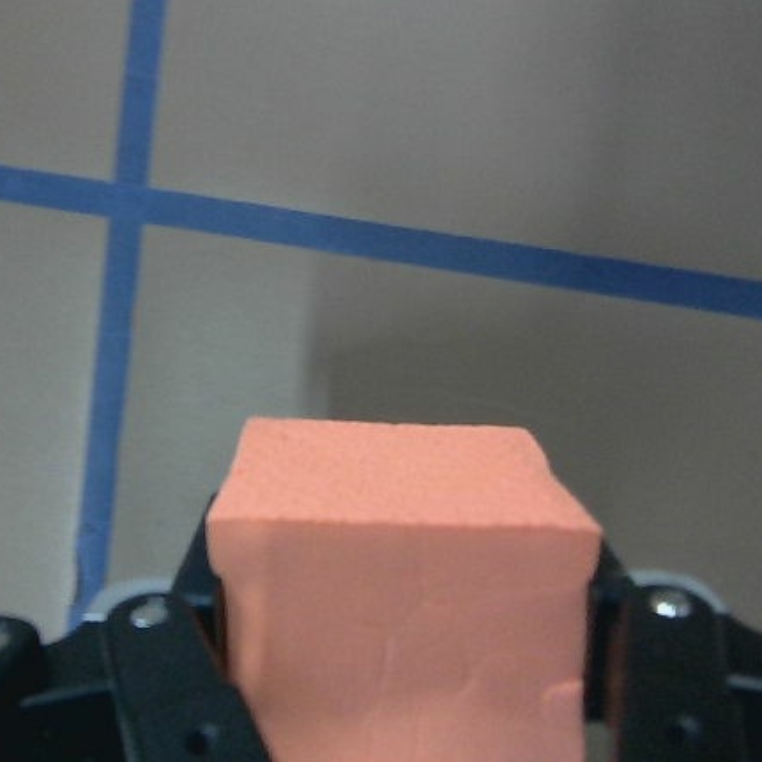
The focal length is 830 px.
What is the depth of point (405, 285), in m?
0.225
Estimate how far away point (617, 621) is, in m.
0.118
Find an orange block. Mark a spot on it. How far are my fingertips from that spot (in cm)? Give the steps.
Where the fingertips would meet: pixel (390, 536), depth ≈ 15.9 cm
Orange block: pixel (405, 566), depth ≈ 12.1 cm
Ahead = object depth − fingertip depth = 12.1 − 15.9 = -3.8 cm
Right of the fingertips ≈ 0.0 cm
Down from the fingertips ≈ -0.5 cm
Total distance = √(ahead² + right² + down²) = √((-3.8)² + 0.0² + (-0.5)²) = 3.8 cm
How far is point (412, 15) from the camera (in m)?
0.219
